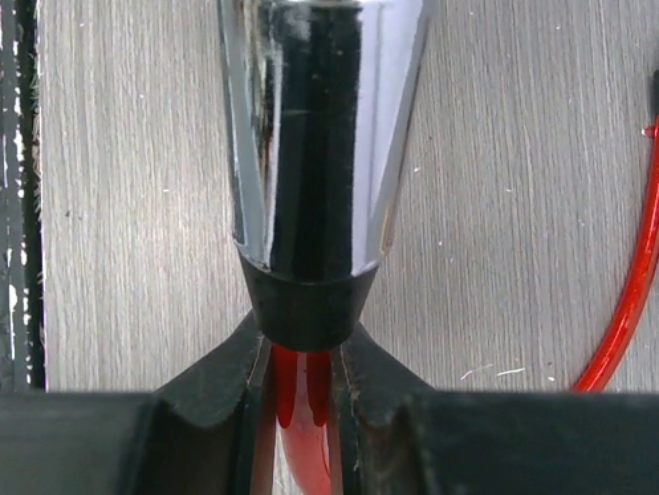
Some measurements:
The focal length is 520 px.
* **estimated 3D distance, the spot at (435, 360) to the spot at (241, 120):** 26.2 centimeters.
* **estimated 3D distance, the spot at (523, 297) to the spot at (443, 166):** 9.0 centimeters.
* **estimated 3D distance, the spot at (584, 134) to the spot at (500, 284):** 10.3 centimeters.
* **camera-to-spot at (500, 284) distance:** 30.8 centimeters.
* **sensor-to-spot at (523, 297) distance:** 30.9 centimeters.
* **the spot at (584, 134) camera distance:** 31.4 centimeters.
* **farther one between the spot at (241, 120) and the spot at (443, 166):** The spot at (443, 166).
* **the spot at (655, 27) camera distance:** 31.9 centimeters.
